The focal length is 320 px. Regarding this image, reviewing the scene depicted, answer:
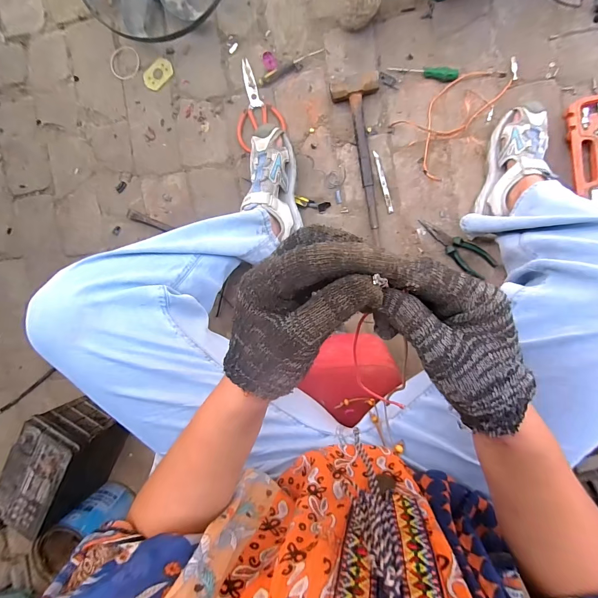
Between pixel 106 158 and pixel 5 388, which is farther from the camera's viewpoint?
pixel 5 388

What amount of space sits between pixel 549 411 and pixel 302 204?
0.571m

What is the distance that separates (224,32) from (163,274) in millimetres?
634

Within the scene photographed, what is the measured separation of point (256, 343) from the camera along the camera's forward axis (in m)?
0.203

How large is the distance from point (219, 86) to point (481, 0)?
1.873 ft

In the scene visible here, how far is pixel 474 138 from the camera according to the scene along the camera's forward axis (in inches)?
26.16

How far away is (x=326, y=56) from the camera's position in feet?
2.324

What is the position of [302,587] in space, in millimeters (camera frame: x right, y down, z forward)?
(2, 185, 207)

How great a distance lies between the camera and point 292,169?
676 mm

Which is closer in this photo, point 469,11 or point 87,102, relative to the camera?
point 469,11

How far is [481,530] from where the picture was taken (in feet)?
1.115

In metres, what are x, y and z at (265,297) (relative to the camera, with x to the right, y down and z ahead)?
(-0.021, -0.001, 0.198)

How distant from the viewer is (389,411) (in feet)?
1.497

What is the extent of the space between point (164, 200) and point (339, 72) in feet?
1.610

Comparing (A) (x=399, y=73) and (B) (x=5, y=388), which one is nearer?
(A) (x=399, y=73)

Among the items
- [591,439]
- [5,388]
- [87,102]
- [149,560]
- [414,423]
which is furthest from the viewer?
[5,388]

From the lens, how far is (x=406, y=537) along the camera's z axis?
0.264m

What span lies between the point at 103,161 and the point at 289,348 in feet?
2.704

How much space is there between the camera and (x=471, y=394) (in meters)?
0.212

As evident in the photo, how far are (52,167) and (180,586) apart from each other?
93.2cm

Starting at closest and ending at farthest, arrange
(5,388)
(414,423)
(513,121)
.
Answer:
(414,423) < (513,121) < (5,388)

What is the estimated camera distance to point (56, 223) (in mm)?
795

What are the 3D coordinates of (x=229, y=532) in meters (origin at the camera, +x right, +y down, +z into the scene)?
(-0.059, 0.198, 0.273)
